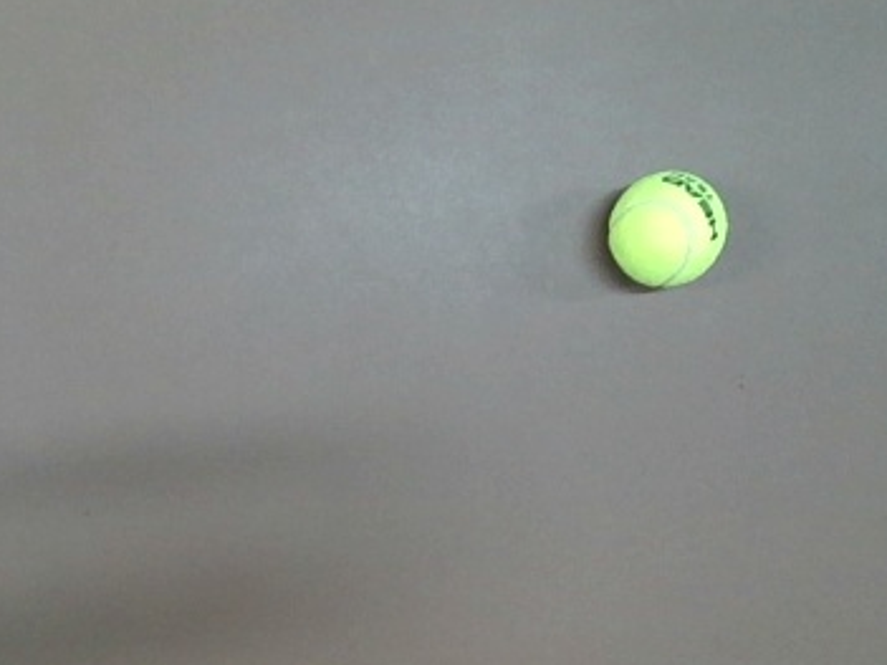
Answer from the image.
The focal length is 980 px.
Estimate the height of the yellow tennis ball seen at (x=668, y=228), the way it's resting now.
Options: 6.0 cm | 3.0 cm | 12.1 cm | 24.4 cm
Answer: 6.0 cm
